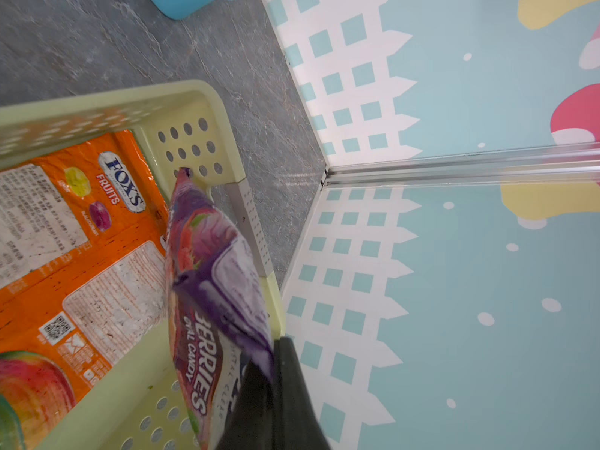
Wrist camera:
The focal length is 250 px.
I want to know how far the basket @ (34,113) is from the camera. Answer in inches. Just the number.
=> 3.3
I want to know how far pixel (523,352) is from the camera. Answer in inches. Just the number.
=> 12.1
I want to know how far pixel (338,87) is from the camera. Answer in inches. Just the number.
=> 16.9
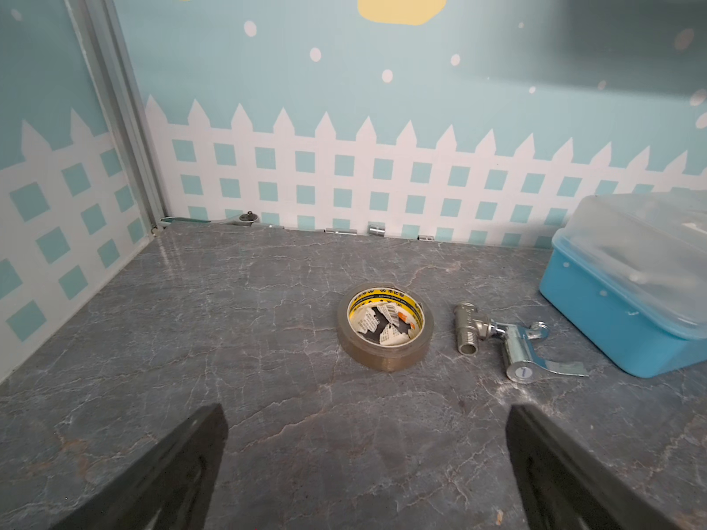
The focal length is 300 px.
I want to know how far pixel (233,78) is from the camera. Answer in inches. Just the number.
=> 15.6
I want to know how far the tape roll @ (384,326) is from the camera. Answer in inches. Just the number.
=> 11.9
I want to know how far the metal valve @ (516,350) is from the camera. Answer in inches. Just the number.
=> 11.0
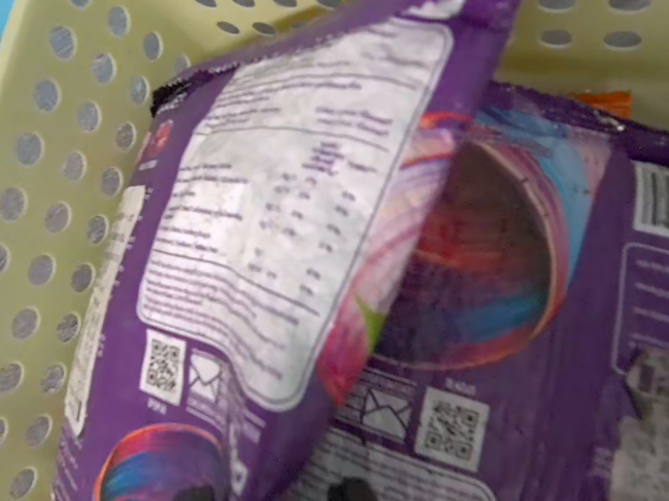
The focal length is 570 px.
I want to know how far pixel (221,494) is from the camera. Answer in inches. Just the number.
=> 3.6
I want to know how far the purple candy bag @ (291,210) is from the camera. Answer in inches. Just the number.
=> 3.7
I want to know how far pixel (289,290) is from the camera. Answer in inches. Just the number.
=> 3.5
